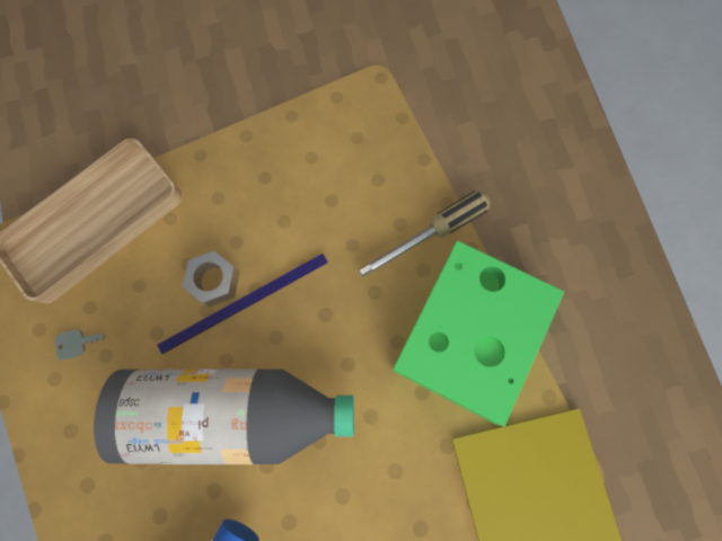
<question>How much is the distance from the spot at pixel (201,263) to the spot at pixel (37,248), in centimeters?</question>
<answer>15</answer>
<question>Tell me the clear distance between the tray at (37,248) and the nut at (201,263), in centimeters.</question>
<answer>6</answer>
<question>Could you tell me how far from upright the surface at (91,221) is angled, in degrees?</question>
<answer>90</answer>
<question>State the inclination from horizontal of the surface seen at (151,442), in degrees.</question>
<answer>30</answer>
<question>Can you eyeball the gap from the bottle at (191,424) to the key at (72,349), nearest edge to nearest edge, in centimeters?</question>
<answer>5</answer>
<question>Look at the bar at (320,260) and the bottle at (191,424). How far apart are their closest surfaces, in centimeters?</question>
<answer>2</answer>
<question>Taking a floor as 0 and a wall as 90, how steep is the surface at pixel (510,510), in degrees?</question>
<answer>0</answer>
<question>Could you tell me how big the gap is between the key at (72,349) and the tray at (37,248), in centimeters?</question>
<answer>3</answer>
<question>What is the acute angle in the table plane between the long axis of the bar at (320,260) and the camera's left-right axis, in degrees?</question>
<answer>29</answer>
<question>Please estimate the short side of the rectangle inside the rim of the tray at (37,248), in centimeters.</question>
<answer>7</answer>
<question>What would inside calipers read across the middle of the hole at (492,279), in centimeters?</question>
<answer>2</answer>
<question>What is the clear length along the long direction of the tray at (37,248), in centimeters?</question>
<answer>15</answer>
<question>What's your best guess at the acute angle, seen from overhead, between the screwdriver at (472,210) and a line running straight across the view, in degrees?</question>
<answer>31</answer>
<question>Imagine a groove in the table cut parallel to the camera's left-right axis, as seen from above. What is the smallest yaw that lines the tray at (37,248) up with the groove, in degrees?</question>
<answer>40</answer>
